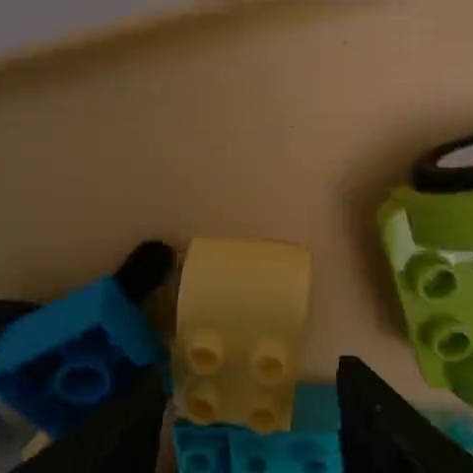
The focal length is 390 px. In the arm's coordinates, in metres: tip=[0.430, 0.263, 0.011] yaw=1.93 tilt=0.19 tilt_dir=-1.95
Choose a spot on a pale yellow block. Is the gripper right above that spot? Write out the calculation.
Pale yellow block: pixel (241, 297)
Where the gripper would land: (251, 379)
Error right in the picture ≈ -0.003 m
Error up in the picture ≈ 0.020 m
Picture right, in the arm's axes = (cos(yaw), sin(yaw)) = (cos(1.93), sin(1.93)) = (-0.352, 0.936)
Picture up, in the arm's axes = (-sin(yaw), cos(yaw)) = (-0.936, -0.352)
Move = error right × picture right + error up × picture up = -0.003 × (-0.352, 0.936) + 0.020 × (-0.936, -0.352) = (-0.018, -0.010) m
Target = tip + move = (0.430, 0.263) + (-0.018, -0.010) = (0.412, 0.253) m
Distance to move = √((-0.018)² + (-0.010)²) = 0.021 m
Lined up (within 0.02 m)? 0.021 ≥ 0.02, so no
